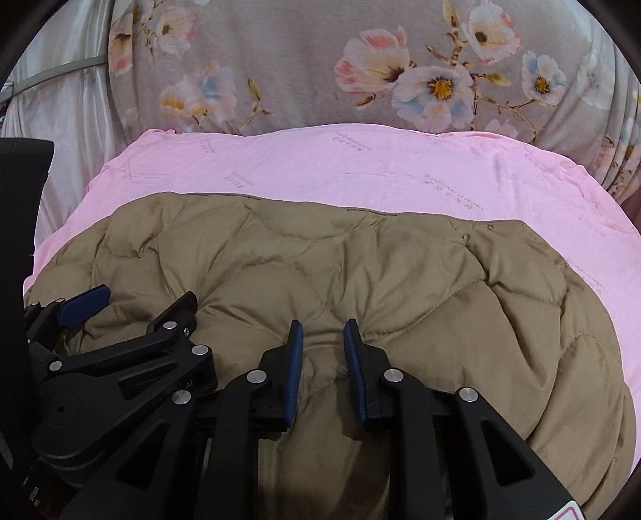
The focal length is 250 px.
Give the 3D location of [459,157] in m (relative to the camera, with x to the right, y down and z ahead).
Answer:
(0.281, -0.228, 0.417)

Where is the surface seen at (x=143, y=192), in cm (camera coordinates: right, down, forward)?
(-35.9, -15.2, 38.7)

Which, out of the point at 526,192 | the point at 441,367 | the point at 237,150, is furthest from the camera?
the point at 237,150

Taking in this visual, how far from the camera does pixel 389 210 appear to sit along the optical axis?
11.35 inches

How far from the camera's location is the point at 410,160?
1.292ft

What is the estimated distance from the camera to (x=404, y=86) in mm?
451

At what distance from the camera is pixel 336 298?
0.13m

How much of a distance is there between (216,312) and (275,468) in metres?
0.09

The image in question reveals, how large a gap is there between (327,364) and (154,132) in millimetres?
860

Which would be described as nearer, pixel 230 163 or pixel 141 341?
pixel 141 341

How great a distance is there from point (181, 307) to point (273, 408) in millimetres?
86

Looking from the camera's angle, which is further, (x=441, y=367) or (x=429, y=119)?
(x=429, y=119)

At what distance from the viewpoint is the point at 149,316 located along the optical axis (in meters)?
0.12

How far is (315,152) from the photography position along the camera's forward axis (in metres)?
0.44

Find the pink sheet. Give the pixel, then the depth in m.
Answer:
(361, 168), 0.383 m

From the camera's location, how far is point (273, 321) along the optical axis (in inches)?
4.80

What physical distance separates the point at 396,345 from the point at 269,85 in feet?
2.11

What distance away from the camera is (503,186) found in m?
0.33
